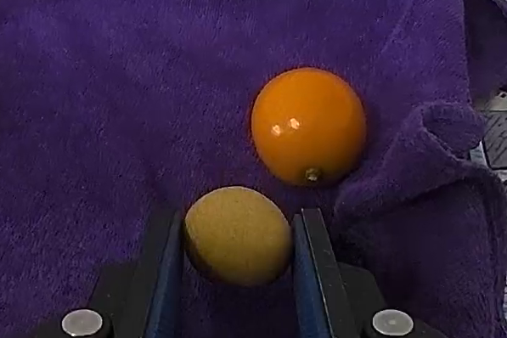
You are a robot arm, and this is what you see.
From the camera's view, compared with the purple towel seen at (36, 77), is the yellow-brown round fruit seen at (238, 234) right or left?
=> right
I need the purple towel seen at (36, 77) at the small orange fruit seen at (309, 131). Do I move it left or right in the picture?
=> right
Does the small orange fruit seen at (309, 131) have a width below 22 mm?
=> no
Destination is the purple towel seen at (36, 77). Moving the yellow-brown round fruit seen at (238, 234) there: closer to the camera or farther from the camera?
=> farther
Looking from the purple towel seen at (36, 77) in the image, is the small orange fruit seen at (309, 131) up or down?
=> down
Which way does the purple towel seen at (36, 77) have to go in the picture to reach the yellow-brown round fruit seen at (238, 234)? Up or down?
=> down
